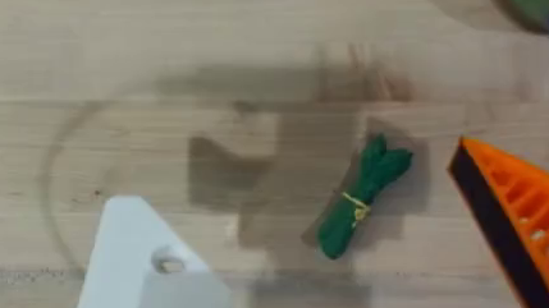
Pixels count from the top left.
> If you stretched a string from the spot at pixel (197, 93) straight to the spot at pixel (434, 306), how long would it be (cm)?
approx 25.3 centimeters
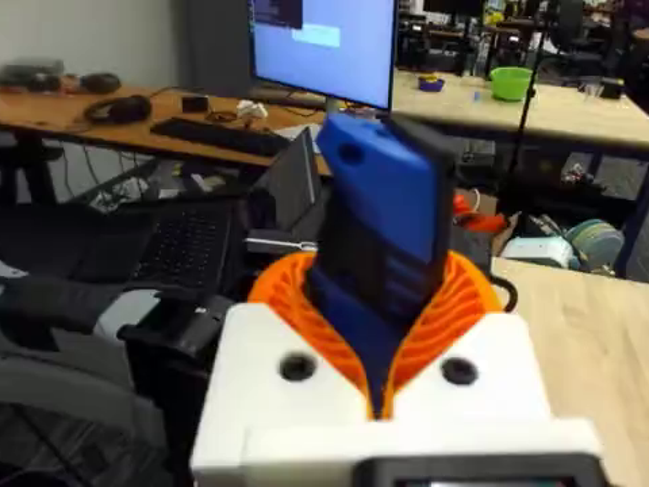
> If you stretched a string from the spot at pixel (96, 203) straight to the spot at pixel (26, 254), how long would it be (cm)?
approx 141.6 centimeters
